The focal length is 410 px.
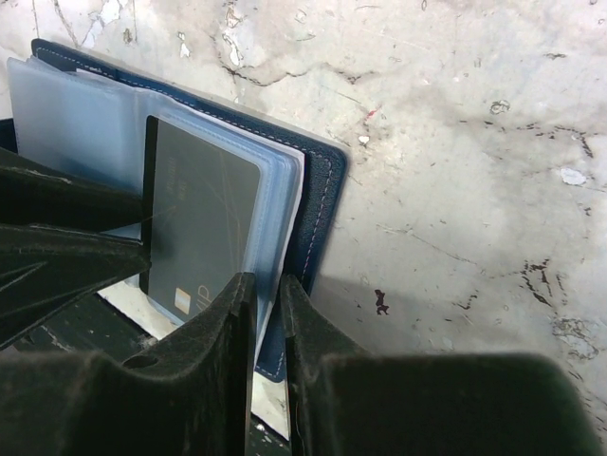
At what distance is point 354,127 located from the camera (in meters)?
0.122

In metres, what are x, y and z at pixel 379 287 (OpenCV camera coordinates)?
(0.025, 0.019, 0.136)

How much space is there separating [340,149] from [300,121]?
1.6cm

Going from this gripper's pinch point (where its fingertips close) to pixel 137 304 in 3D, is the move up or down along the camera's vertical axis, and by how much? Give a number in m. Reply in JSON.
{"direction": "down", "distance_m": 0.021}

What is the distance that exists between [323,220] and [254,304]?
39mm

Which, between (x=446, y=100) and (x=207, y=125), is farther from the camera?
(x=207, y=125)

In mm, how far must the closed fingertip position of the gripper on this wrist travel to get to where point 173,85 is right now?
82

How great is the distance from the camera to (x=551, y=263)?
0.352 feet

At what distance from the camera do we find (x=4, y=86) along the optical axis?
0.216 meters

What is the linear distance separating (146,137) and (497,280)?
12.9 cm

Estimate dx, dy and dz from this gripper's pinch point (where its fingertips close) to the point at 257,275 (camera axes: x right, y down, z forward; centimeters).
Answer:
(-0.4, -0.3, 0.2)

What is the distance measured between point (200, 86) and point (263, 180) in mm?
45

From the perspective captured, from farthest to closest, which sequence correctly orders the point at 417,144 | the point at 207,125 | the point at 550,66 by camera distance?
the point at 207,125
the point at 417,144
the point at 550,66

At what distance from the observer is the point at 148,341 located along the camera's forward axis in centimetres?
22.5

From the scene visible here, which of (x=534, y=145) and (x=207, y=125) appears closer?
(x=534, y=145)

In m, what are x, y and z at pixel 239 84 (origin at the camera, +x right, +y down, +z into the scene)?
(-0.022, -0.048, 0.138)

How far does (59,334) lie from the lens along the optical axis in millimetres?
282

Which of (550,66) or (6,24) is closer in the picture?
(550,66)

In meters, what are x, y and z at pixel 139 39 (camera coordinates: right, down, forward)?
(-0.063, -0.072, 0.154)

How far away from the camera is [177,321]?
0.608 ft

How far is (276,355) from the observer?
167 millimetres

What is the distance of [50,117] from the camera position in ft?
0.556

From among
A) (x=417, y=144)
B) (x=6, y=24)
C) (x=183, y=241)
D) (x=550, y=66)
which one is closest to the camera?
(x=550, y=66)

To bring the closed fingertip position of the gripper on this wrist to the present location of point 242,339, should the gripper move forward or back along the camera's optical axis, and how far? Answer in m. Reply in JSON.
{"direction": "back", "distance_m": 0.043}

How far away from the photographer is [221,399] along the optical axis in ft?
0.238

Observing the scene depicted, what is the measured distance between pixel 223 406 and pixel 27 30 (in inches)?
8.20

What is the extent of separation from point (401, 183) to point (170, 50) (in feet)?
0.319
